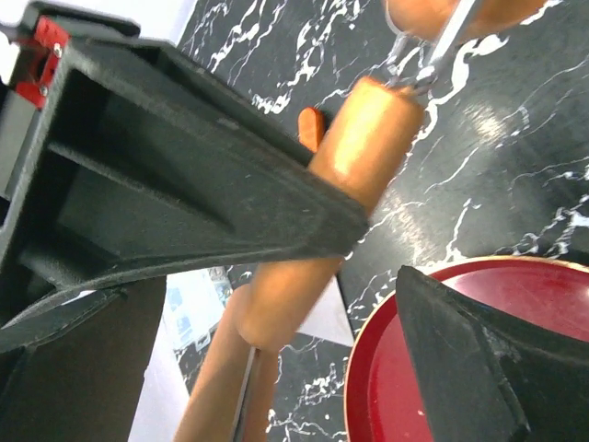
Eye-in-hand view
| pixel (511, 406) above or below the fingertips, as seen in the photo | Below |
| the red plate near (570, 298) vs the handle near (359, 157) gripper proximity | The handle |
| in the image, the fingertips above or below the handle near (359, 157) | Below |
